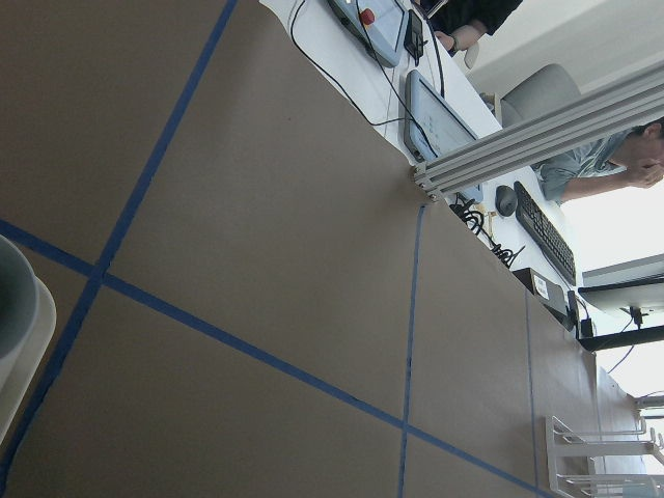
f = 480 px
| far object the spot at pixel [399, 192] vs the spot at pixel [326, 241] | spot at pixel [399, 192] |
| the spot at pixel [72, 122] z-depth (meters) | 0.376 |
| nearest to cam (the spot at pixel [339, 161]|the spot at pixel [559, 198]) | spot at pixel [339, 161] |
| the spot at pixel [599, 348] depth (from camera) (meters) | 1.369 |
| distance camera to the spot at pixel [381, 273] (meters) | 0.638 |
